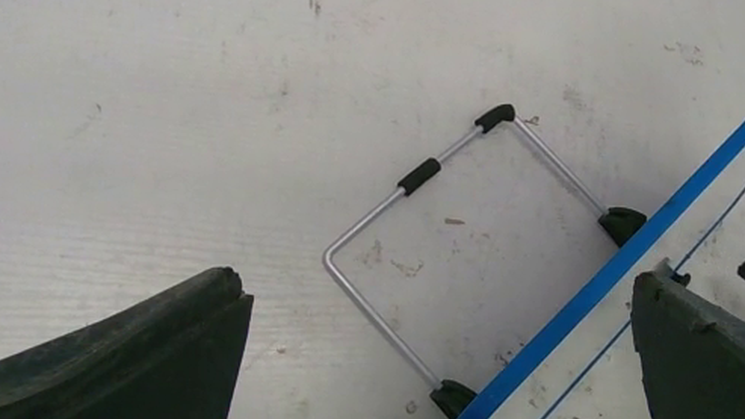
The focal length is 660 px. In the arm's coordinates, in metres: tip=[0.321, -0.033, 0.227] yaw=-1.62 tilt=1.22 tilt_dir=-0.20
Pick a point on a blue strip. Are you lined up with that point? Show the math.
Blue strip: pixel (565, 321)
Spot straight below the gripper: (292, 354)
Gap right in the image: about 0.041 m
Gap up in the image: about -0.005 m (as if seen from straight overhead; perspective puts the point's pixel above the landing spot)
Image right, in the arm's axes = (cos(yaw), sin(yaw)) = (cos(-1.62), sin(-1.62)) = (-0.049, -0.999)
Image up, in the arm's axes = (-sin(yaw), cos(yaw)) = (0.999, -0.049)
Move = gap right * image right + gap up * image up = 0.041 * (-0.049, -0.999) + (-0.005) * (0.999, -0.049) = (-0.007, -0.041) m
Goal = tip + move = (0.321, -0.033) + (-0.007, -0.041) = (0.314, -0.074) m
Distance to move = sqrt((-0.007)^2 + (-0.041)^2) = 0.042 m
Lined up (within 0.02 m)? 0.042 >= 0.02, so no
